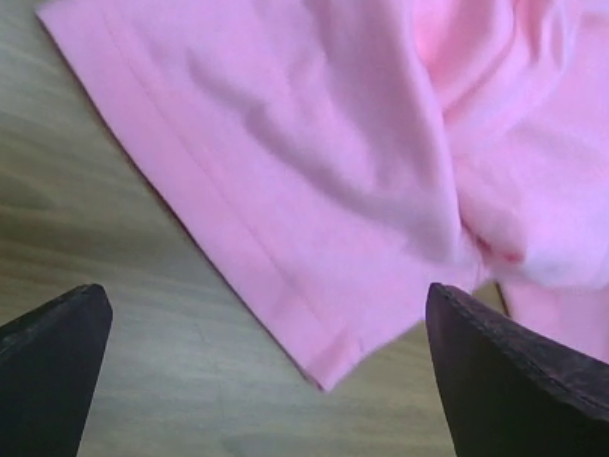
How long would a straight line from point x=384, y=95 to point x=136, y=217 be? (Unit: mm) 94 millimetres
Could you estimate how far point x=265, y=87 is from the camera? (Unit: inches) 8.0 inches
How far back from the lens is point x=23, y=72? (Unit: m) 0.167 metres
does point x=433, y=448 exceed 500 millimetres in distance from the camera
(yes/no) no
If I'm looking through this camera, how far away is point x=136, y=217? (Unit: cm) 19.1 centimetres
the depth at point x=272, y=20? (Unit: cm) 20.1 centimetres
